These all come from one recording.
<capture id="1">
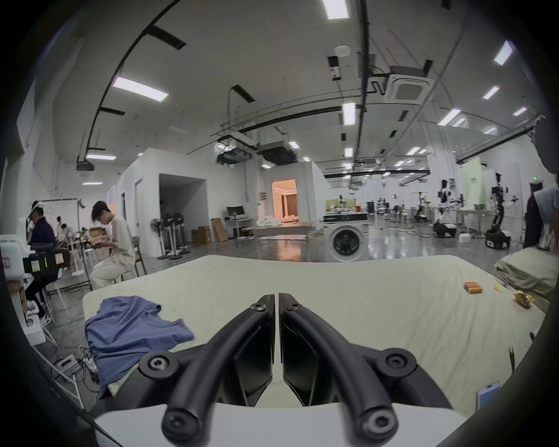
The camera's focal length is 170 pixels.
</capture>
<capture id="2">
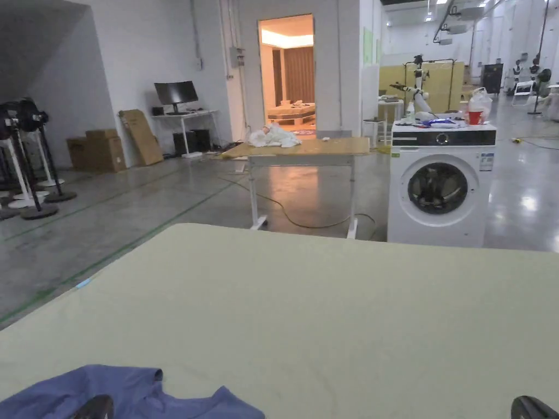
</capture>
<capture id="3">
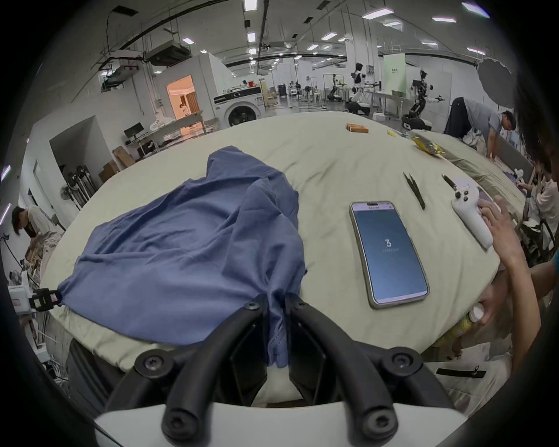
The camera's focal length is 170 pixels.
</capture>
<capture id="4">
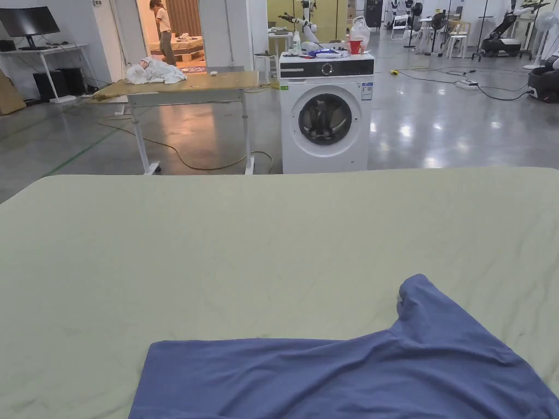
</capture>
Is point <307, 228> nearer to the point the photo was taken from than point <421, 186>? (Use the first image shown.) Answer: yes
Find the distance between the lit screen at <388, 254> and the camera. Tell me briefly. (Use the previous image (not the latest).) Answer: 0.5ft from the camera.
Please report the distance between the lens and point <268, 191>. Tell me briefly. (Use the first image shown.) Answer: Roughly 25.2ft.
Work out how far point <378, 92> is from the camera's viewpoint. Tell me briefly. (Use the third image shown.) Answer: About 10.2ft from the camera.
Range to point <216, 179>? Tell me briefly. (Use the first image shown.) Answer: Estimated at 19.7ft.
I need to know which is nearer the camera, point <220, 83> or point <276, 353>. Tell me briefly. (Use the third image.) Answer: I'd say point <276, 353>.
